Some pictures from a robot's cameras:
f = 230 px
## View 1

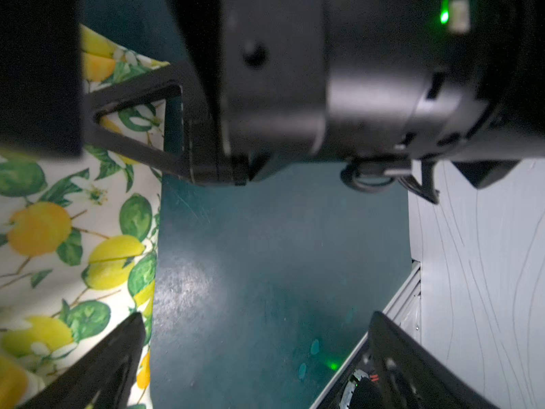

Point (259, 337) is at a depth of twenty-two centimetres.
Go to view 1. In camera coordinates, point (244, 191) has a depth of nineteen centimetres.
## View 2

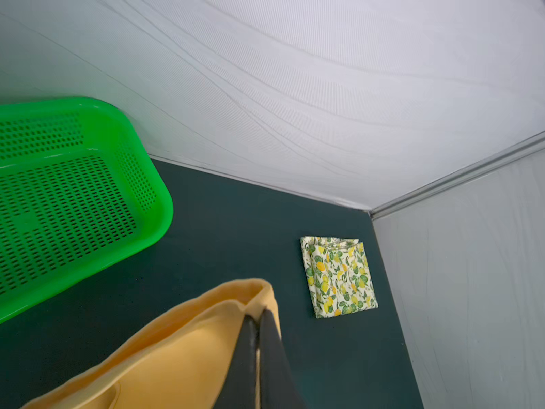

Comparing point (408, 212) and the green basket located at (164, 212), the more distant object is point (408, 212).
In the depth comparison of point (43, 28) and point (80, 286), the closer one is point (43, 28).
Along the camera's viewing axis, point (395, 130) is fifty centimetres out.
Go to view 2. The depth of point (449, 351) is sixty-five centimetres.
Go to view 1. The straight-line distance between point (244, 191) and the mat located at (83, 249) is twelve centimetres.
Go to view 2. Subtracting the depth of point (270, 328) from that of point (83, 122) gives twenty-nine centimetres.
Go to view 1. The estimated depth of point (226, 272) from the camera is nineteen centimetres.
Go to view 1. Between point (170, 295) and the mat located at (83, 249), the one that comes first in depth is the mat located at (83, 249).
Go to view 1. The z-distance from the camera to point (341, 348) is thirty-three centimetres.
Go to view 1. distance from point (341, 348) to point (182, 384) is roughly twenty-three centimetres
